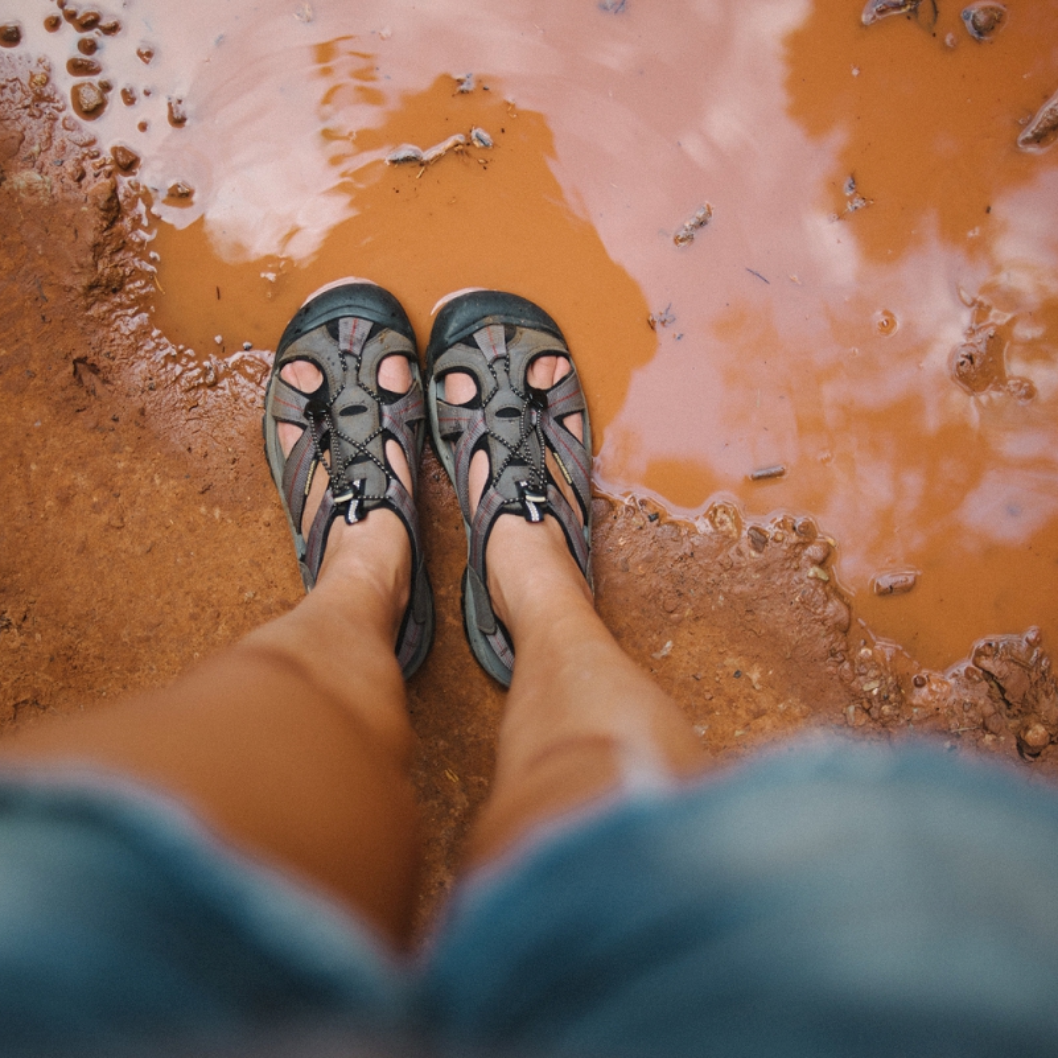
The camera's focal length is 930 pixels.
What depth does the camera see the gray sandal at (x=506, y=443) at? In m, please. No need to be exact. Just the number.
0.64
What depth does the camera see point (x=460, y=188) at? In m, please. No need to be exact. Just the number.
0.61
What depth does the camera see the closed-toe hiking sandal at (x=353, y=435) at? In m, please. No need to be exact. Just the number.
0.64
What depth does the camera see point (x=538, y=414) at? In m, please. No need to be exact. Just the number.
0.64
